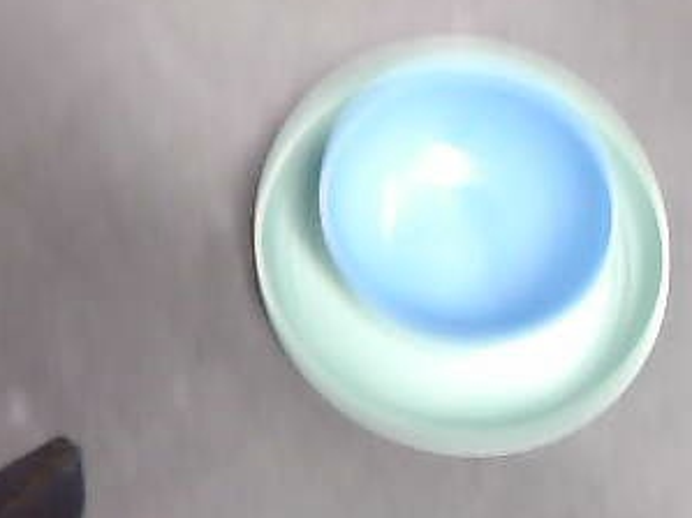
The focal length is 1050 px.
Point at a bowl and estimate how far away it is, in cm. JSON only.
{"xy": [461, 197], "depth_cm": 53.6}
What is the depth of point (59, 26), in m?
0.55
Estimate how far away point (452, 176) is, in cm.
54.1
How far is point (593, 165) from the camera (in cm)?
50.6
